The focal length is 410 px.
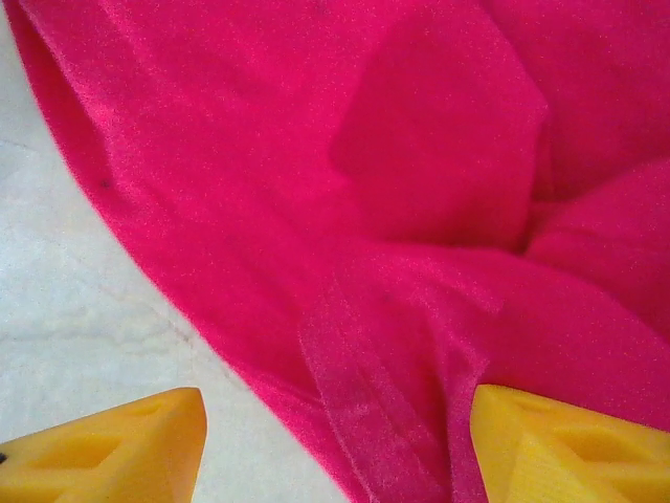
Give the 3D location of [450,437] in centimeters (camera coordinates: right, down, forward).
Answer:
(2.9, 4.5, 10.0)

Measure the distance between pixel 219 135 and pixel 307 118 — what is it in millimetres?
30

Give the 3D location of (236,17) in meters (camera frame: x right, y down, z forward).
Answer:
(-0.029, -0.073, 0.127)

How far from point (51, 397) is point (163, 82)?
0.504ft

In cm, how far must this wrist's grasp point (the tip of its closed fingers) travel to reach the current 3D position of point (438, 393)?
2.7

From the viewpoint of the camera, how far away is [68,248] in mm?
180

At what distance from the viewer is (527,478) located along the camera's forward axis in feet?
0.221

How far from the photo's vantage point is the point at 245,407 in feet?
0.535

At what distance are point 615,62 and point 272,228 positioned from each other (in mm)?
110

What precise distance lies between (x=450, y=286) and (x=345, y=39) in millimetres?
78

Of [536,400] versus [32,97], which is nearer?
[536,400]

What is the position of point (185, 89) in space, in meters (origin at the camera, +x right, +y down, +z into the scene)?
(-0.047, -0.053, 0.132)

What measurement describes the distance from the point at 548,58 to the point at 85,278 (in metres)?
0.192

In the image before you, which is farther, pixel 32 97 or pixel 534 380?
pixel 32 97

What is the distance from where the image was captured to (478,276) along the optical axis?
0.315 feet

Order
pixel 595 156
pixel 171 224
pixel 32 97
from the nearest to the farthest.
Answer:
pixel 595 156
pixel 171 224
pixel 32 97

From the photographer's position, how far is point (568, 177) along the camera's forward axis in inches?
4.64

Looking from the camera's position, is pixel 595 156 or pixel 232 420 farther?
pixel 232 420

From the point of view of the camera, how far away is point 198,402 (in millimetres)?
90

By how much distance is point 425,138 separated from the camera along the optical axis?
12.0cm

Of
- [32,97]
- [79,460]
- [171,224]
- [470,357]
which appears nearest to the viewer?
[79,460]

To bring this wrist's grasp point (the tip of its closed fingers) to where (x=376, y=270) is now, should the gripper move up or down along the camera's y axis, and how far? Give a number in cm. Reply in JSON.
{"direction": "up", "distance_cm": 3.1}

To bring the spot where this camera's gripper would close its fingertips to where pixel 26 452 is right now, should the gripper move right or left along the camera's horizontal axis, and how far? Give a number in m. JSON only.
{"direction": "left", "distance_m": 0.049}

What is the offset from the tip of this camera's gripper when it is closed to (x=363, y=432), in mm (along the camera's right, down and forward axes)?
(7, 11, 13)

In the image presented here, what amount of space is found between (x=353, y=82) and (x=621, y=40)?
7.3cm

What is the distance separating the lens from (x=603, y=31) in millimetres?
111

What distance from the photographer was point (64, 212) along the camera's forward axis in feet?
0.587
